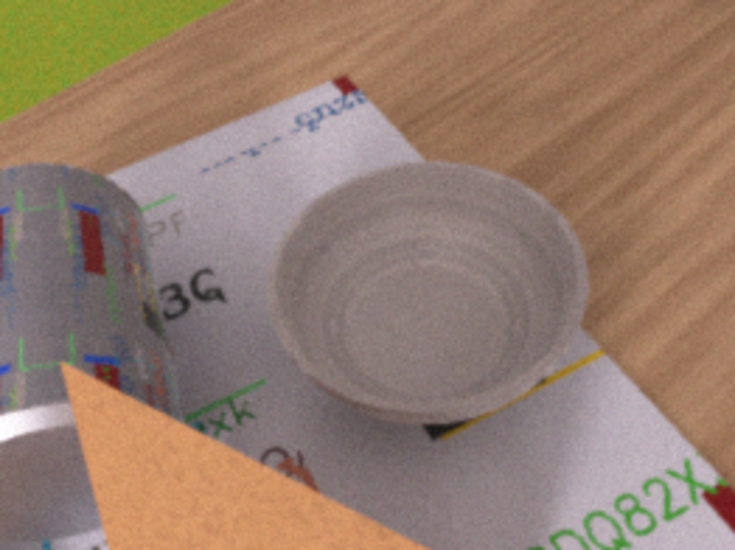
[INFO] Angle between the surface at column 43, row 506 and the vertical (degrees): 0
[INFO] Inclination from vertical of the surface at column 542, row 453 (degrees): 90
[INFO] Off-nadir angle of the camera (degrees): 39
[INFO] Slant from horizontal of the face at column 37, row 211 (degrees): 19
